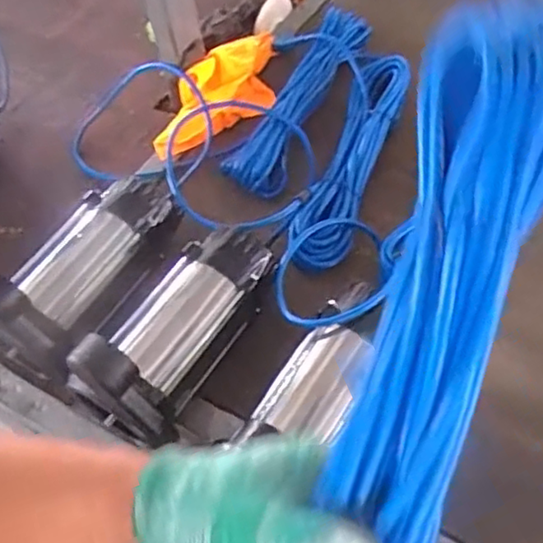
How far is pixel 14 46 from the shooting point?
3.432 ft

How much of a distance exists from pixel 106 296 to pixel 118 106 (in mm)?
348

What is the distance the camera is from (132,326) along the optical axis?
626 mm

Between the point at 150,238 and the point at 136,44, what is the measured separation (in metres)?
0.438

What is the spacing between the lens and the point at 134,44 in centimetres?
100.8

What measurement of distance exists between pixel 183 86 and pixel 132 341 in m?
0.388

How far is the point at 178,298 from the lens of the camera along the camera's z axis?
2.142 feet

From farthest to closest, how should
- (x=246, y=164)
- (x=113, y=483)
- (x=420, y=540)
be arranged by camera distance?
(x=246, y=164), (x=113, y=483), (x=420, y=540)

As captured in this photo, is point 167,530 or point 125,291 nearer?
point 167,530

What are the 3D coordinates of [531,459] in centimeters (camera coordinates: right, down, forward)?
(27.0, 19.6, 64.0)

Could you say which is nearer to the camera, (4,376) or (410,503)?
(410,503)

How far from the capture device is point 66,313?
0.694m

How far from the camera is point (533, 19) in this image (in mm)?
294

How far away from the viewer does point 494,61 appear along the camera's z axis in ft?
0.984

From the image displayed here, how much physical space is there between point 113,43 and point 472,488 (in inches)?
32.94

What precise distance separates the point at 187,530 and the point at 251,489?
0.124 feet

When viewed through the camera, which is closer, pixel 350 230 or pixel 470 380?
pixel 470 380

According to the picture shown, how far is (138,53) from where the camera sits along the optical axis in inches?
40.15

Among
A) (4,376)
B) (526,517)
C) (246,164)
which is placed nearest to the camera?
(526,517)

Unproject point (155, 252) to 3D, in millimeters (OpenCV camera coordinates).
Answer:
(-134, -22, 732)

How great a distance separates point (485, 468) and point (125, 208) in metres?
0.485

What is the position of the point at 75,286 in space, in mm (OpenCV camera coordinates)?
(-214, 17, 697)

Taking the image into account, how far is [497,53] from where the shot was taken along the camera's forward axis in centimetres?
30.0
